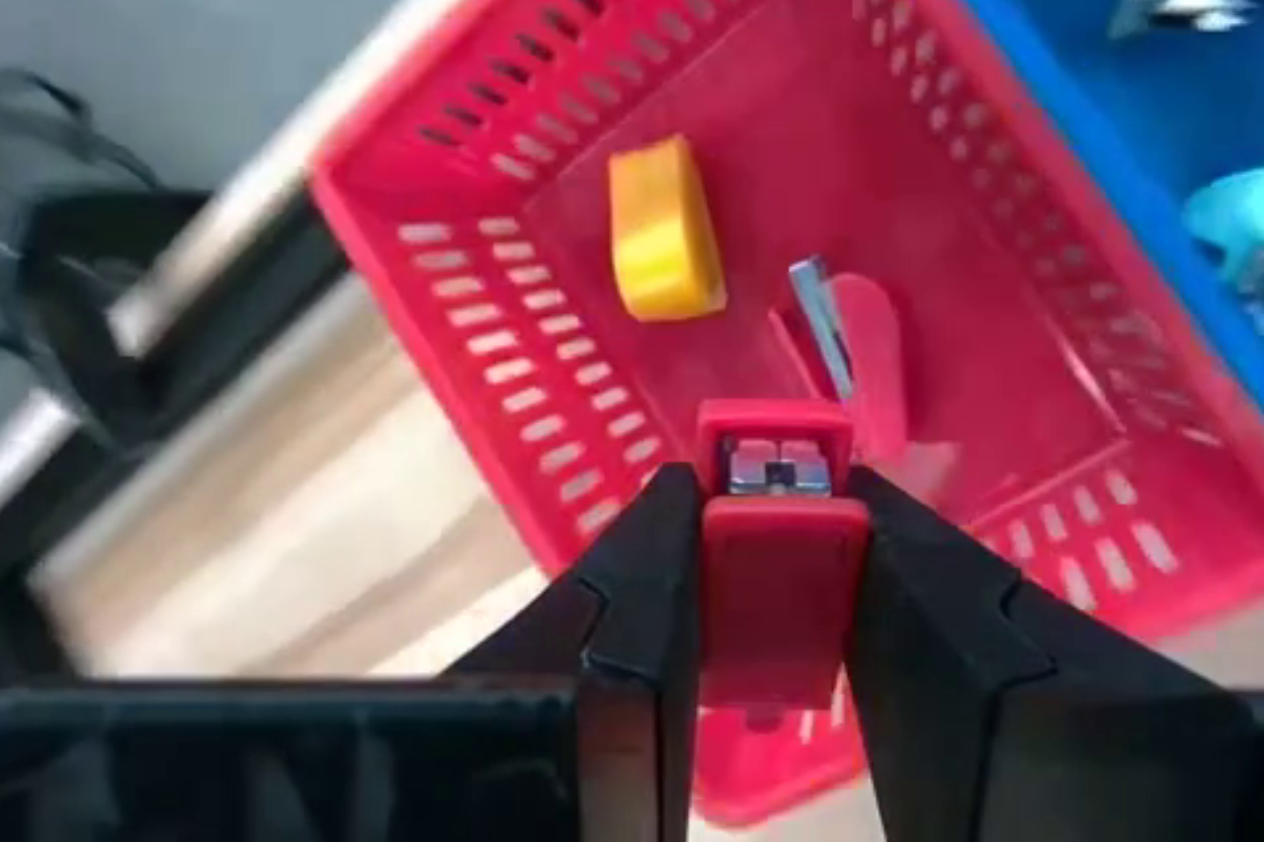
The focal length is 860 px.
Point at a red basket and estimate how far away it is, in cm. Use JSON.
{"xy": [740, 19], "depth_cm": 19.0}
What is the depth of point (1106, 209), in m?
0.123
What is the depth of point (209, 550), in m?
0.268
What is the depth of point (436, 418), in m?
0.234
